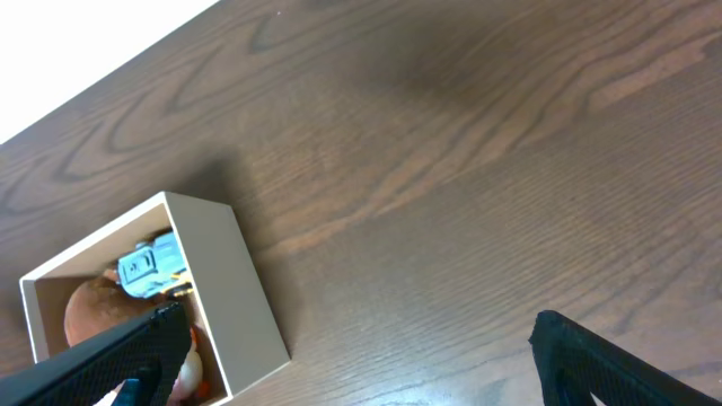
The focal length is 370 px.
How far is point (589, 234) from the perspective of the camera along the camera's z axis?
31.9 centimetres

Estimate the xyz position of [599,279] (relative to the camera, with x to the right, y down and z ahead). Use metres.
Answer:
(0.208, 0.067, 0.312)

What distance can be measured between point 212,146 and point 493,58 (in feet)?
1.083

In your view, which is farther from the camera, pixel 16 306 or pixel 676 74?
pixel 16 306

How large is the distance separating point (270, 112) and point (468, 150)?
22.8 centimetres

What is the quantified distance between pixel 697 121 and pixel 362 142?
297 mm

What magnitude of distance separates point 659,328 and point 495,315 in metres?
0.126

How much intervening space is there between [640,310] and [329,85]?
1.193ft

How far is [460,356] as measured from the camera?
0.333 m

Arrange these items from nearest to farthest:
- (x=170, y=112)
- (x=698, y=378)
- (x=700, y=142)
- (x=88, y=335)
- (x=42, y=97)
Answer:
(x=698, y=378) < (x=700, y=142) < (x=88, y=335) < (x=170, y=112) < (x=42, y=97)

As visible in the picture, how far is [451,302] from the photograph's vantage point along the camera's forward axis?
13.47 inches

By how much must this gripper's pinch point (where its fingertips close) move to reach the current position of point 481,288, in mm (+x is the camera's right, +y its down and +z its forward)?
(114, 45, 242)

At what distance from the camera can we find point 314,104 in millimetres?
414

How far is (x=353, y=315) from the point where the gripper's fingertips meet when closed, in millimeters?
282

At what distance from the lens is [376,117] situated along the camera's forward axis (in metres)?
0.391

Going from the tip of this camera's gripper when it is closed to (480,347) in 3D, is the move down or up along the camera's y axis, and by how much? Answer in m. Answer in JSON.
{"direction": "down", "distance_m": 0.098}

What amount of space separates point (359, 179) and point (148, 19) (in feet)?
1.126

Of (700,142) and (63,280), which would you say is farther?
(63,280)

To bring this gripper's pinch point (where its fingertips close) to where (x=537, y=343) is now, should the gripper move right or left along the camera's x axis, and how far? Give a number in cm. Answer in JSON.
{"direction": "right", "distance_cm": 4.7}

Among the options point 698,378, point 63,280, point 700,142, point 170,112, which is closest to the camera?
point 698,378

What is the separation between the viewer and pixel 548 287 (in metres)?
0.322

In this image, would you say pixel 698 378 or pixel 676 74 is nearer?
pixel 698 378

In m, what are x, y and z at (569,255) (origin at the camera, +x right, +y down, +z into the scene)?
(0.187, 0.048, 0.321)

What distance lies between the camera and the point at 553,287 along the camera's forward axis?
32.1 centimetres

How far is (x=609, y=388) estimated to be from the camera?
0.068m

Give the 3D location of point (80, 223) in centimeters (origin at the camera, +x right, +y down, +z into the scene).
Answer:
(-36.5, 3.0, 47.8)

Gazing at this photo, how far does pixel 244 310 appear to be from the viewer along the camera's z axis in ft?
1.131
